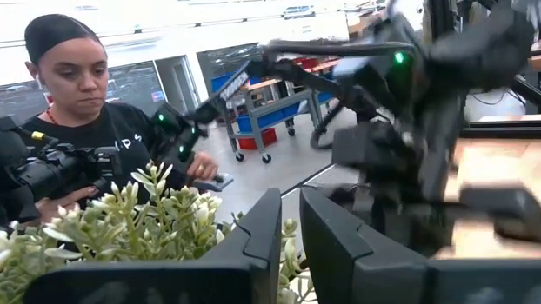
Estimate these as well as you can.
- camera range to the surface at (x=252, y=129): 157 in
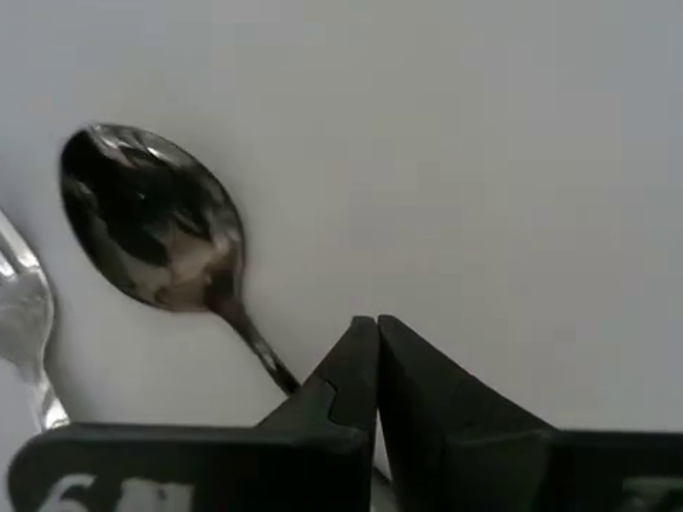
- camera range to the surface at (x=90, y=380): 5 in
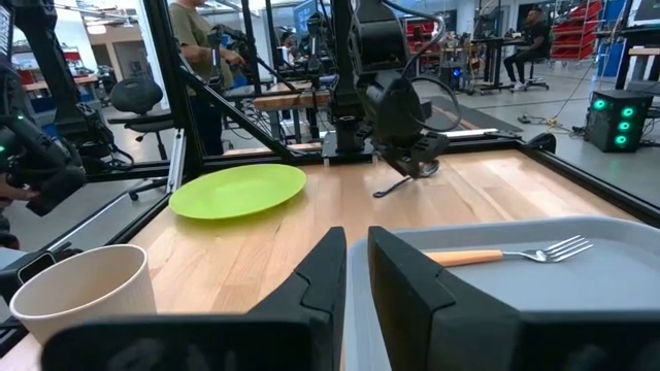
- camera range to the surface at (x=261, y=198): 24 in
